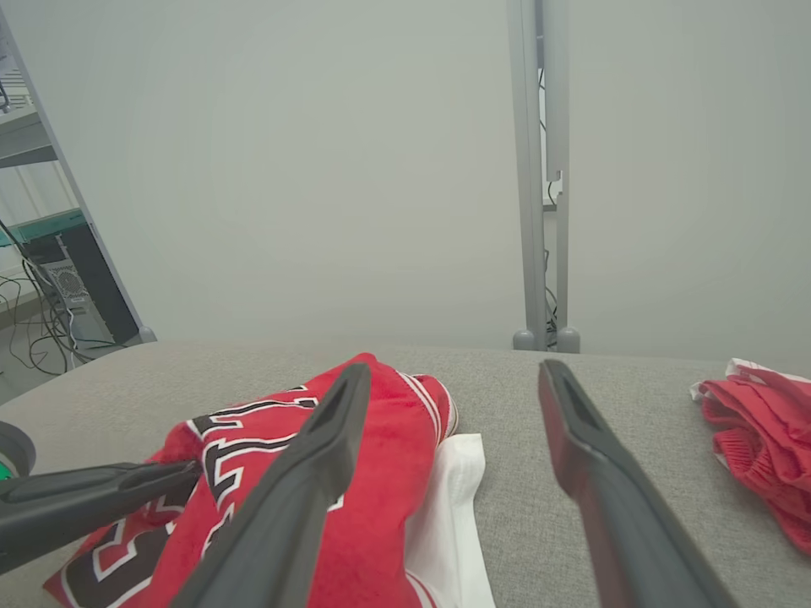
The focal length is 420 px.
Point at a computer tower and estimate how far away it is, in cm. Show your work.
Pixel: (63, 252)
Edge pixels: (53, 234), (105, 342)
Apparent span = sqrt((105 - 53)^2 + (342 - 234)^2) = 120 px
True span ≈ 35.5 cm
Depth = focal length * true span / apparent span = 420 * 35.5 / 120 = 124.2 cm
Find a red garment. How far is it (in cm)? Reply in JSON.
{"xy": [236, 437], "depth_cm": 18.7}
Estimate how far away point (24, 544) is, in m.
0.147
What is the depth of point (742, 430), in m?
0.243
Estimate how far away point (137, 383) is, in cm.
50.2
